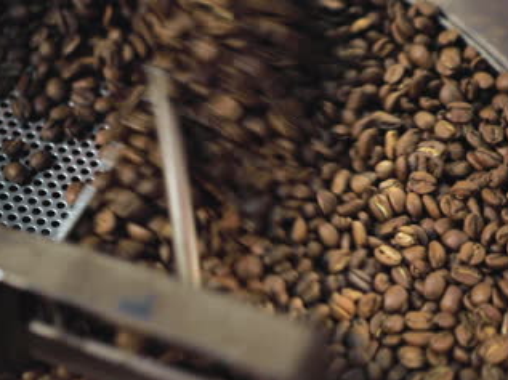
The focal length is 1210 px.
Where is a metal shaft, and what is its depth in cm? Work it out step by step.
Location: (175, 180)
Edges: (156, 68), (194, 286)
Span in the image = √((194 - 156)² + (286 - 68)²) = 221 px
Physical span ≈ 7.5 cm
Distance = focal length × physical span / span in the image = 1210 × 7.5 / 221 = 41.1 cm
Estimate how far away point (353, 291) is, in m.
0.50
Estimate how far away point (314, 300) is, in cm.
49.4
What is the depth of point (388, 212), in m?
0.53
